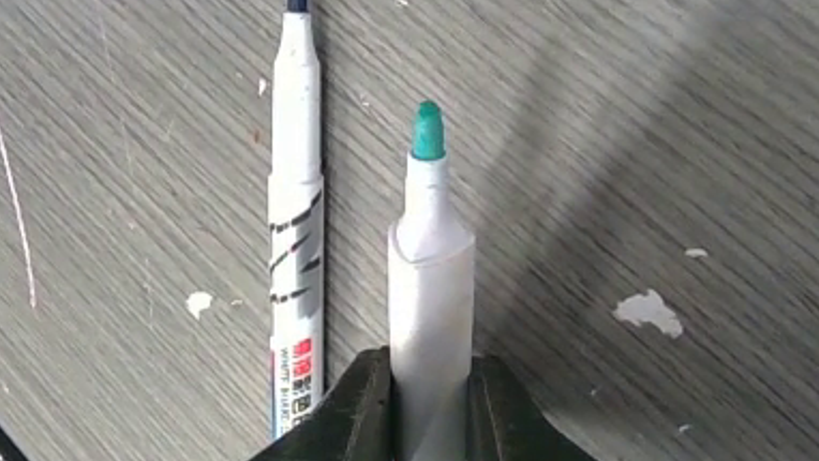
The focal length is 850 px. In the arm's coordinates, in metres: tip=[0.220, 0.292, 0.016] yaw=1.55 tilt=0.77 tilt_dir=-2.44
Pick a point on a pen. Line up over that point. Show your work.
Pen: pixel (294, 174)
Where the gripper would land: (450, 358)
Offset right in the image ≈ -0.028 m
Offset up in the image ≈ 0.033 m
Image right, in the arm's axes = (cos(yaw), sin(yaw)) = (cos(1.55), sin(1.55)) = (0.021, 1.000)
Image up, in the arm's axes = (-sin(yaw), cos(yaw)) = (-1.000, 0.021)
Move = offset right × image right + offset up × image up = -0.028 × (0.021, 1.000) + 0.033 × (-1.000, 0.021) = (-0.034, -0.027) m
New position = tip + move = (0.220, 0.292) + (-0.034, -0.027) = (0.186, 0.265) m
Length of the move = √((-0.034)² + (-0.027)²) = 0.043 m
Lined up already (within 0.02 m)? 0.043 ≥ 0.02, so no
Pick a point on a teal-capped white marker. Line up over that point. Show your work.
Teal-capped white marker: pixel (427, 241)
Where the gripper would land: (450, 358)
Offset right in the image ≈ 0.013 m (as if seen from straight overhead; perspective puts the point's pixel left of the landing spot)
Offset up in the image ≈ 0.031 m
Image right, in the arm's axes = (cos(yaw), sin(yaw)) = (cos(1.55), sin(1.55)) = (0.021, 1.000)
Image up, in the arm's axes = (-sin(yaw), cos(yaw)) = (-1.000, 0.021)
Move = offset right × image right + offset up × image up = 0.013 × (0.021, 1.000) + 0.031 × (-1.000, 0.021) = (-0.031, 0.014) m
New position = tip + move = (0.220, 0.292) + (-0.031, 0.014) = (0.189, 0.306) m
Length of the move = √((-0.031)² + 0.014²) = 0.034 m
Lined up already (within 0.02 m)? 0.034 ≥ 0.02, so no
